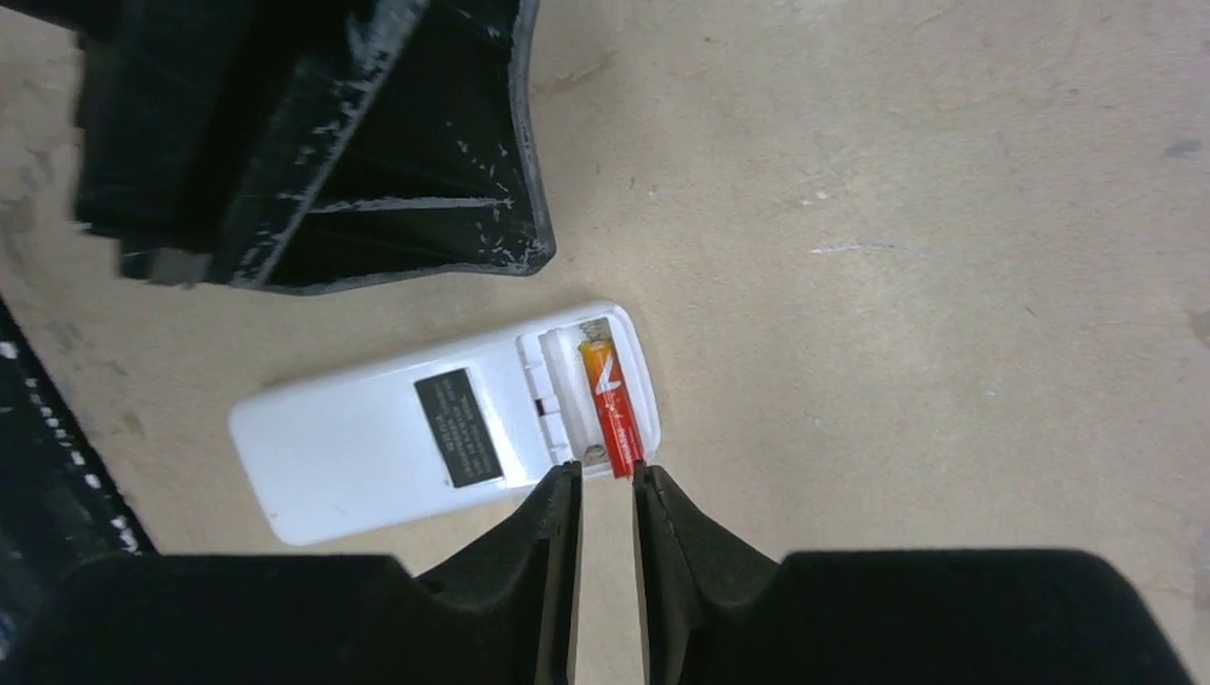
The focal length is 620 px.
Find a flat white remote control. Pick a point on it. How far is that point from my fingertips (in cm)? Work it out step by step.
Where the fingertips would meet: pixel (608, 461), depth ≈ 14.8 cm
Flat white remote control: pixel (373, 451), depth ≈ 19.5 cm
Ahead = object depth - fingertip depth = 19.5 - 14.8 = 4.7 cm
Right of the fingertips ≈ -7.5 cm
Down from the fingertips ≈ 0.6 cm
Distance = √(ahead² + right² + down²) = √(4.7² + (-7.5)² + 0.6²) = 8.9 cm
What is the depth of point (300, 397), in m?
0.19
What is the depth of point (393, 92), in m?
0.11
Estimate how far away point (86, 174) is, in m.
0.08
